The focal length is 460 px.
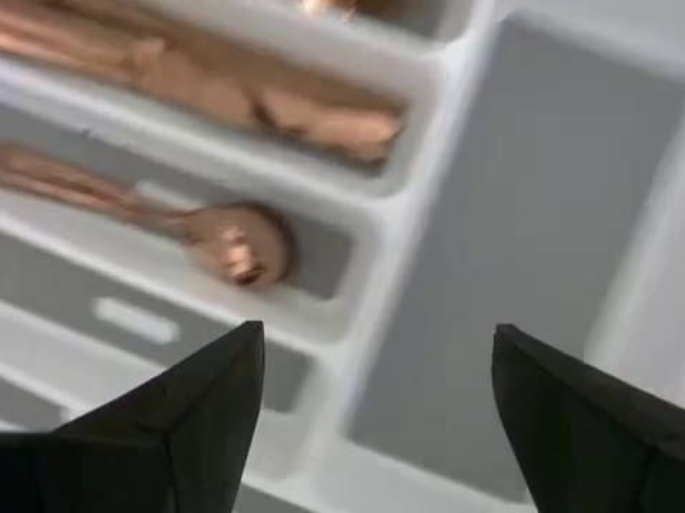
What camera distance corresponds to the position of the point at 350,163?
20.8cm

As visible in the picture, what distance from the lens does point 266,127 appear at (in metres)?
0.206

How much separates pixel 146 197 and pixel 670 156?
239 mm

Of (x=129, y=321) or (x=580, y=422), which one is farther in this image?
(x=129, y=321)

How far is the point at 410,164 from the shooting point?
0.599ft

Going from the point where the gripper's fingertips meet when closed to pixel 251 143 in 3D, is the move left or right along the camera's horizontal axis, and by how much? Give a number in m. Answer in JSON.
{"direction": "left", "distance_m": 0.049}

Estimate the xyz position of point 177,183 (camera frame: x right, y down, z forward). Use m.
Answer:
(-0.077, -0.035, 0.215)

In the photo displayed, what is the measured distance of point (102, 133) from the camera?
0.701 ft

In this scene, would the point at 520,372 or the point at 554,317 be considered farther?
the point at 554,317

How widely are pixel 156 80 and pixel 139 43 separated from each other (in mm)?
17

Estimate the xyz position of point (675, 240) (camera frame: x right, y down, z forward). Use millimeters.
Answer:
(146, -7, 204)

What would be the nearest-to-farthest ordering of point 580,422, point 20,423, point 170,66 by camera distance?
point 580,422, point 170,66, point 20,423

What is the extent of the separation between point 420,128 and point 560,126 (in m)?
0.071

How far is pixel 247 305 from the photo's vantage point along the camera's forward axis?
196mm

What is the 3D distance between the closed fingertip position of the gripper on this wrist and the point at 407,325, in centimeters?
11.2

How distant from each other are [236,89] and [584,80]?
155 millimetres

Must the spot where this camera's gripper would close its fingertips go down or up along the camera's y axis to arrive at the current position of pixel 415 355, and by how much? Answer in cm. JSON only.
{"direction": "down", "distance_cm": 2.8}

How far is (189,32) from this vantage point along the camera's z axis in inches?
8.03

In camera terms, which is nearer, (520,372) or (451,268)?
(520,372)

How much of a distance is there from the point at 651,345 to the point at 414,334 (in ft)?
0.334

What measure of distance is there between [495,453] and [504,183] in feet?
0.417

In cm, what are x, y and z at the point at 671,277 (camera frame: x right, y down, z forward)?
(14.3, 0.9, 20.2)

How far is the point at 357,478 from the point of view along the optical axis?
206 millimetres

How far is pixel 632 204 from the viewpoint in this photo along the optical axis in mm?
208

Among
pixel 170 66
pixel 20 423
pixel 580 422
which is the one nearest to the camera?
pixel 580 422

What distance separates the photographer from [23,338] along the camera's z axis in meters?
0.214

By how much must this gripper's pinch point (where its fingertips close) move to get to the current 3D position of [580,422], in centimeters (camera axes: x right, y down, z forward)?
(2.9, 0.7, -3.7)
